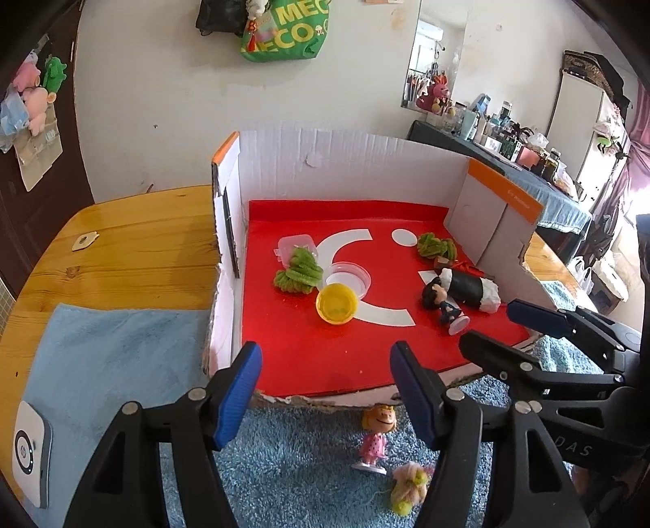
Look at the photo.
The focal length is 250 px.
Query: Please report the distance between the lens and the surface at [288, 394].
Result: 14.2 cm.
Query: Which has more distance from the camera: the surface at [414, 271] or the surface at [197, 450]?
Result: The surface at [414, 271].
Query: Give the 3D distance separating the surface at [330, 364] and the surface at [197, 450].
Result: 11.8 cm.
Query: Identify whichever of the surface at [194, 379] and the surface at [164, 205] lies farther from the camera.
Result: The surface at [164, 205].
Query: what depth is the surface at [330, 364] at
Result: 16.0 cm.
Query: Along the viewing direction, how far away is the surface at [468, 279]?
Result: 21.0 cm.
